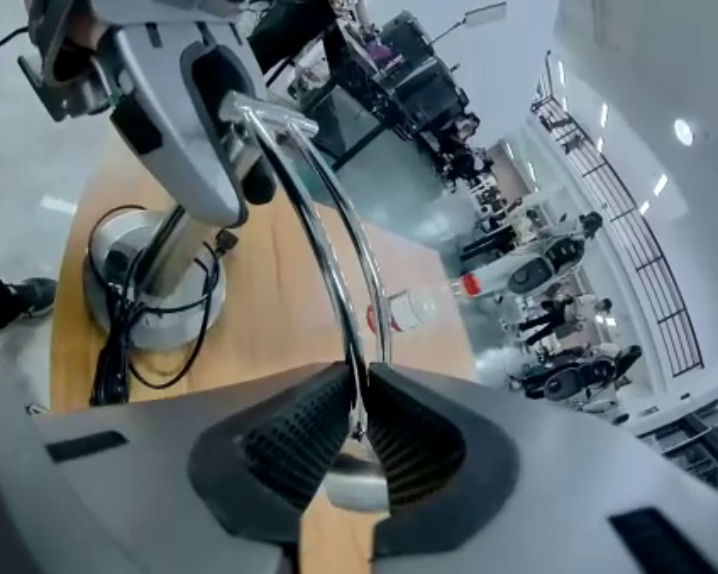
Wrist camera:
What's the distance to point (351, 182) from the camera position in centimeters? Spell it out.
one hundred eighty-eight centimetres
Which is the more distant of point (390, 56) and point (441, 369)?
point (390, 56)
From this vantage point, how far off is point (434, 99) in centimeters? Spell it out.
two hundred fifty-six centimetres
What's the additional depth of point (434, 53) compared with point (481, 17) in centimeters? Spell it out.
sixty centimetres
